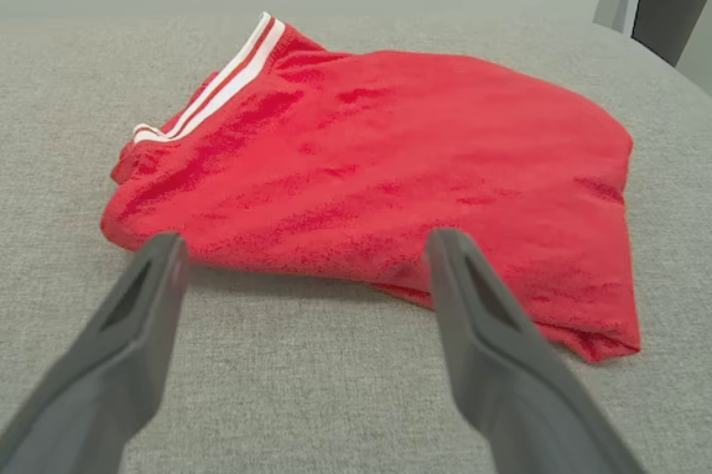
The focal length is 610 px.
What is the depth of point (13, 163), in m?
0.284
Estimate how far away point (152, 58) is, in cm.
37.8
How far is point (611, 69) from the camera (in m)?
0.402
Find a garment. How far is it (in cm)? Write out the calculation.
Pixel: (331, 151)
Endpoints: (169, 121), (625, 232)
Span in the image = sqrt((625 - 169)^2 + (232 - 121)^2) = 469 px
Actual span ≈ 18.9 cm
Distance = focal length * actual span / span in the image = 610 * 18.9 / 469 = 24.6 cm
